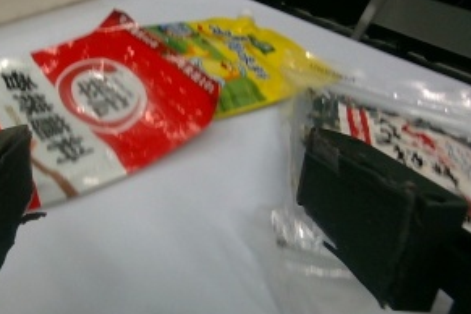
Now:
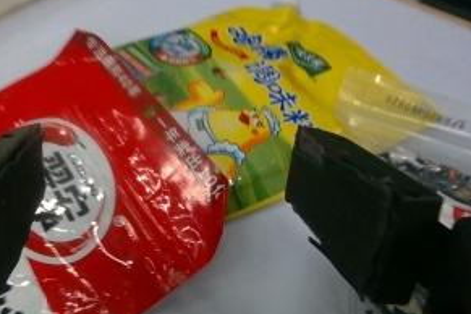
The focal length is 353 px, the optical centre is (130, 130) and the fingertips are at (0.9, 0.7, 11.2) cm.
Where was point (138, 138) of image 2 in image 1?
[159, 68]
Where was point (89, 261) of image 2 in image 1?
[130, 131]
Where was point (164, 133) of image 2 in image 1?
[176, 65]
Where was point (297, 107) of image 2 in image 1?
[255, 64]
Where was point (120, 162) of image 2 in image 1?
[148, 81]
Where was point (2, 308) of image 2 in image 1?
[80, 146]
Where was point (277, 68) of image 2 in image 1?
[242, 44]
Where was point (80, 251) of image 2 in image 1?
[124, 126]
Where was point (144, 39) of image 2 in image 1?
[155, 25]
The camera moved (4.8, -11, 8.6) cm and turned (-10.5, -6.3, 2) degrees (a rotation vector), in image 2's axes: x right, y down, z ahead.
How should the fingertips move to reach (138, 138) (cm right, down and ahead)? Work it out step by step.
Match in image 1: (159, 68)
Lens distortion: small
Corrected for the turn = (159, 68) rotated by (10.5, 6.3, -2) degrees = (198, -5)
Disparity in y = -5 - 138 = -143 px
Pixels from centre = -5 - 130 = -135 px
Depth = (focal length * move down - pixels from centre * move ahead) / disparity = (353 * (-11) - (-135) * 8.6) / (-143) = (-3883 - (-1161)) / (-143) = -2722 / (-143) = 19.0 cm
Right of the camera = (x - centre x) * depth / focal length = (138 - 130) * 19.0 / 353 = 0.4 cm
Down from the camera = (y - centre y) * depth / focal length = (138 - 130) * 19.0 / 353 = 0.4 cm
From the fingertips = (right, down, depth) - fingertips = (0.4, 0.4, 19.0) - (0.9, 0.7, 11.2) = (-0.5, -0.3, 7.8) cm
Would the fingertips close on that exact spot? no
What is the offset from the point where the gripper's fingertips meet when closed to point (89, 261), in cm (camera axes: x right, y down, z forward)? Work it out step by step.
Match in image 1: (130, 131)
Lens distortion: small
Corrected for the turn = (130, 131) rotated by (10.5, 6.3, -2) degrees = (168, 65)
Disparity in y = 65 - 261 = -196 px
Pixels from centre = 65 - 130 = -65 px
Depth = (focal length * move down - pixels from centre * move ahead) / disparity = (353 * (-11) - (-65) * 8.6) / (-196) = (-3883 - (-559)) / (-196) = -3324 / (-196) = 17.0 cm
Right of the camera = (x - centre x) * depth / focal length = (89 - 130) * 17.0 / 353 = -2.0 cm
Down from the camera = (y - centre y) * depth / focal length = (261 - 130) * 17.0 / 353 = 6.3 cm
From the fingertips = (right, down, depth) - fingertips = (-2.0, 6.3, 17.0) - (0.9, 0.7, 11.2) = (-2.9, 5.6, 5.8) cm
Would the fingertips close on that exact spot? no
